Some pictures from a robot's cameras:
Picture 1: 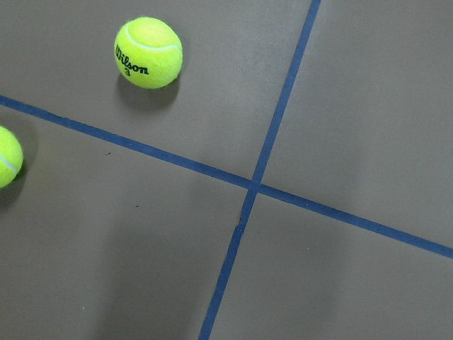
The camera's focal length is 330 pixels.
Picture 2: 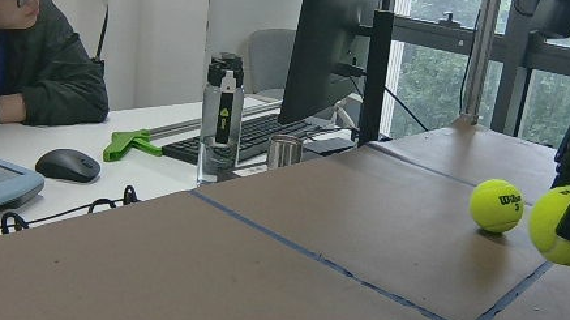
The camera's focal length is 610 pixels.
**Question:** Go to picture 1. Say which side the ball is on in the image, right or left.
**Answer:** left

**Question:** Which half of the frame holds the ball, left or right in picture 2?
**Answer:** right

